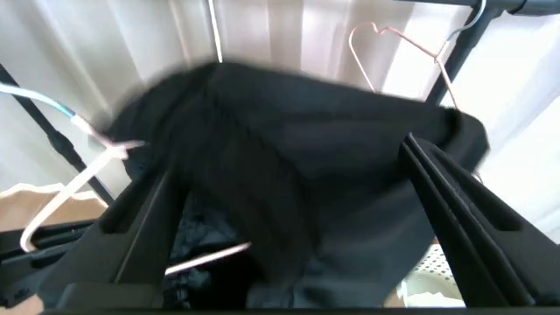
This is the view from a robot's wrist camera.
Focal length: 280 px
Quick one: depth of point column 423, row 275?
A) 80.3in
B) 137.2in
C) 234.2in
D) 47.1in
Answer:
D
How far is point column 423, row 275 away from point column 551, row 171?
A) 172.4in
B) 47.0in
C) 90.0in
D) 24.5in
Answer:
D
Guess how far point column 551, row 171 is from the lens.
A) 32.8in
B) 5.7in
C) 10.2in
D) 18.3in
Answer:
A
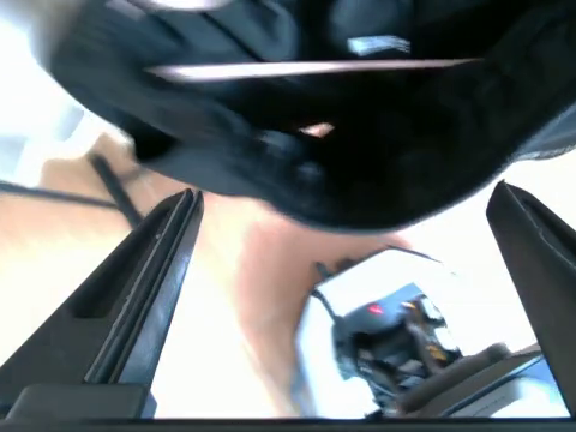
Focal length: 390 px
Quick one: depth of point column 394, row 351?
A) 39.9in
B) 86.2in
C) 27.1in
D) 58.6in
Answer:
A
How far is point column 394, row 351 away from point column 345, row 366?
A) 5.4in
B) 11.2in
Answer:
A
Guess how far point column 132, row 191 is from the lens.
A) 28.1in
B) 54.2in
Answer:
B
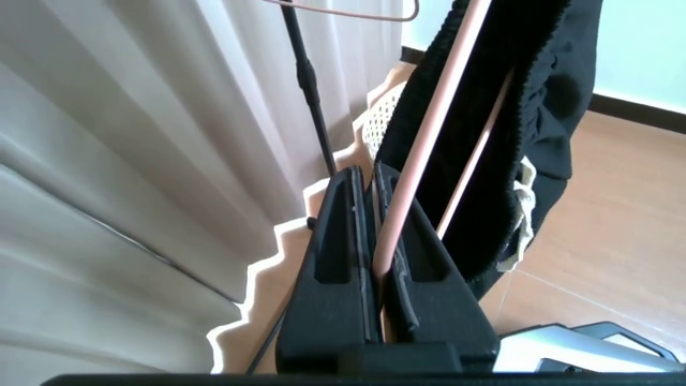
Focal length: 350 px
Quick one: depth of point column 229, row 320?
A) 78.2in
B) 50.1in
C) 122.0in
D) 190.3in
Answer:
B
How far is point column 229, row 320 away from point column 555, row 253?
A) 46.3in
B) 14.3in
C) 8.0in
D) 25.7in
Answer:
A
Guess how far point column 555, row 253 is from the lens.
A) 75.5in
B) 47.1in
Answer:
B
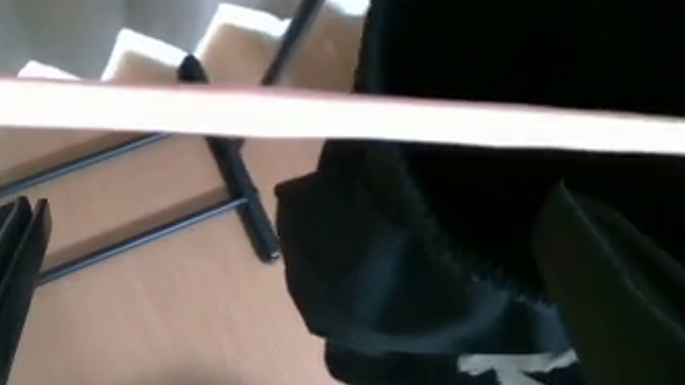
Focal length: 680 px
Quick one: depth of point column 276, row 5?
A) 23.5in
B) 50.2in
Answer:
B
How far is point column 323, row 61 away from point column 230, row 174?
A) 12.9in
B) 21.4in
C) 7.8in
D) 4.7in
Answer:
A
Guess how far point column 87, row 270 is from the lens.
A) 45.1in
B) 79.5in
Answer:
A
